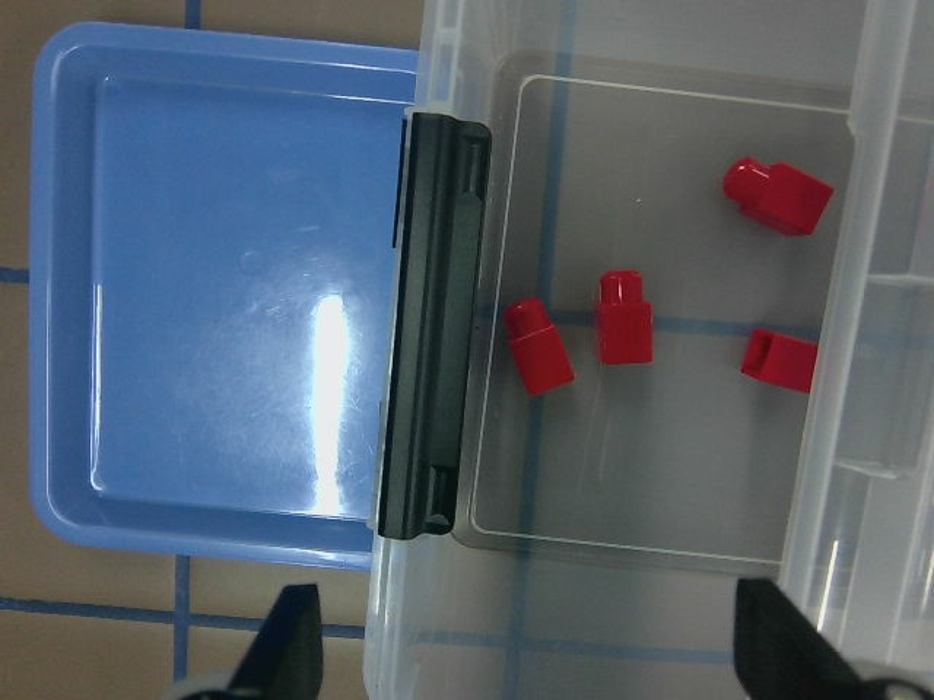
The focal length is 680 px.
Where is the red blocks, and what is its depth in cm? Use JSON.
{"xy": [537, 347], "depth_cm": 41.7}
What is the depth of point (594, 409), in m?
0.458
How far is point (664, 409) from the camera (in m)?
0.458
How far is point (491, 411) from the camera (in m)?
0.459
